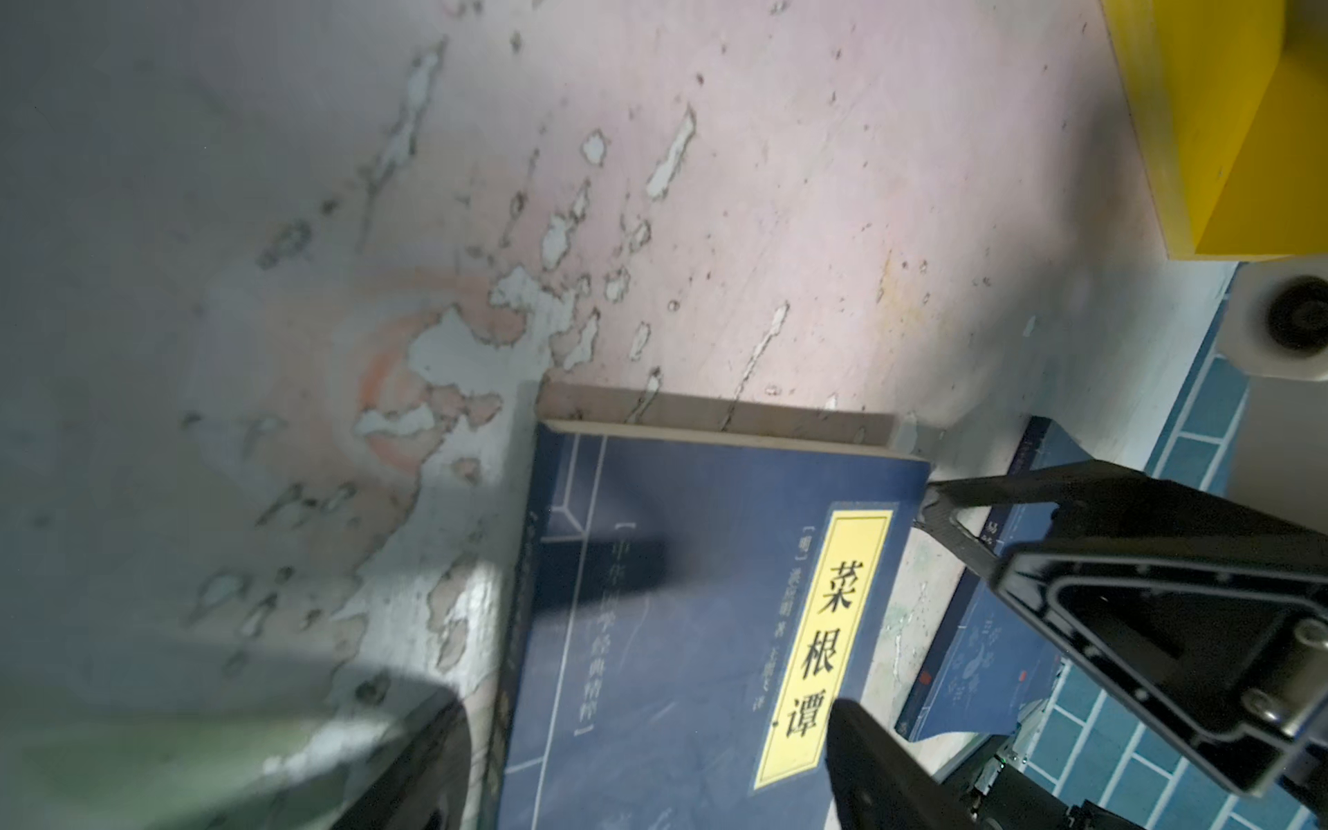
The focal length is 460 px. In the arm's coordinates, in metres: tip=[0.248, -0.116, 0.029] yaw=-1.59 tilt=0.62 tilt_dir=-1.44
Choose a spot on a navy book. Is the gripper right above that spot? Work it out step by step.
Navy book: at (707, 566)
Spot straight below the gripper: (623, 699)
Error right in the image ≈ 0.022 m
Error up in the image ≈ 0.022 m
Image right, in the arm's axes = (cos(yaw), sin(yaw)) = (cos(-1.59), sin(-1.59)) = (-0.019, -1.000)
Image up, in the arm's axes = (-sin(yaw), cos(yaw)) = (1.000, -0.019)
Move = error right × image right + error up × image up = 0.022 × (-0.019, -1.000) + 0.022 × (1.000, -0.019) = (0.022, -0.022) m
Target = tip + move = (0.248, -0.116) + (0.022, -0.022) = (0.270, -0.138) m
Length of the move = √(0.022² + (-0.022)²) = 0.031 m
Lined up (within 0.02 m)? 0.031 ≥ 0.02, so no
